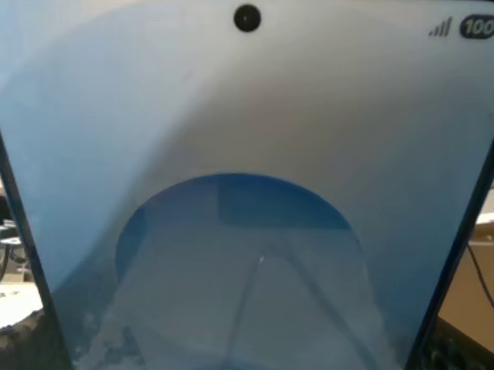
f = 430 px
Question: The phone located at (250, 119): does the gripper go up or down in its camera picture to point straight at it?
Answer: up

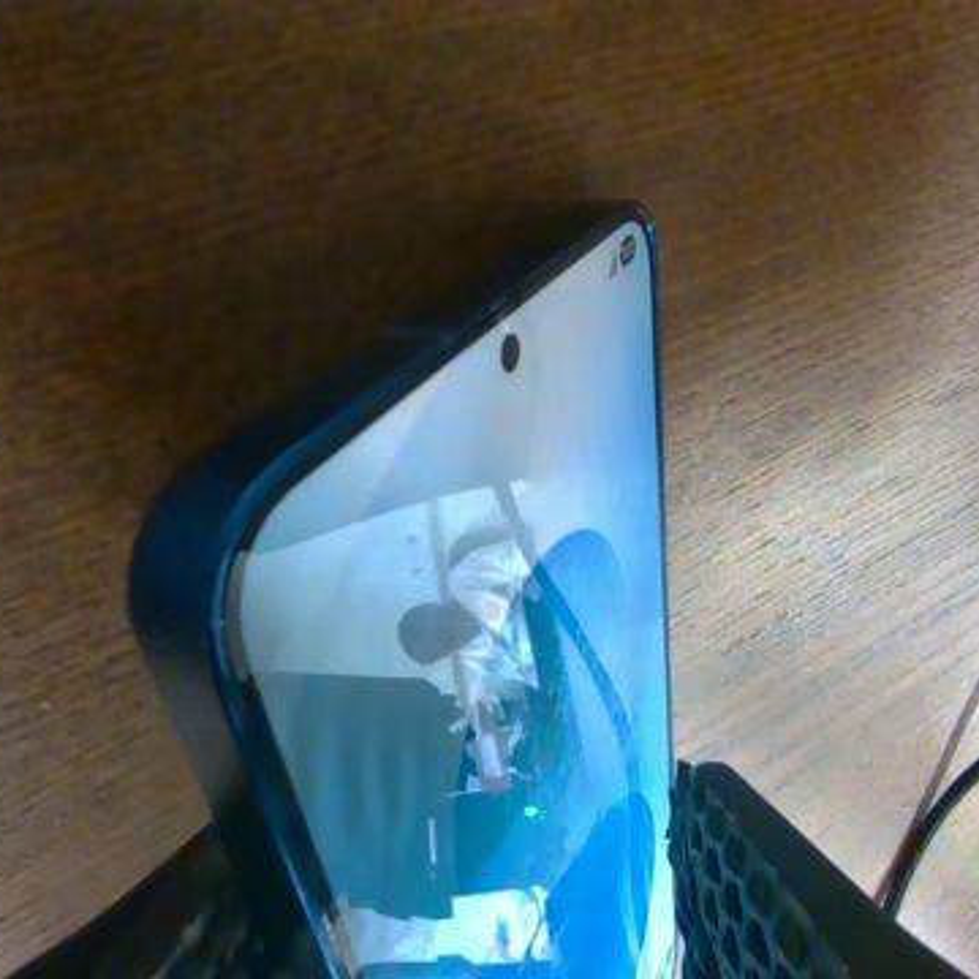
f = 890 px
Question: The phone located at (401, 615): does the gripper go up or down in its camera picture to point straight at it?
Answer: up

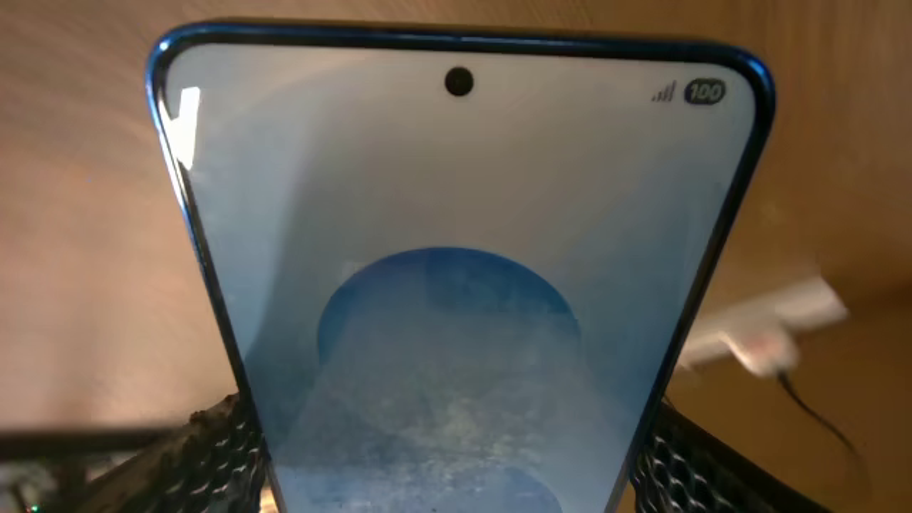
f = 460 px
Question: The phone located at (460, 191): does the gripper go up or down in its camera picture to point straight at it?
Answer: up

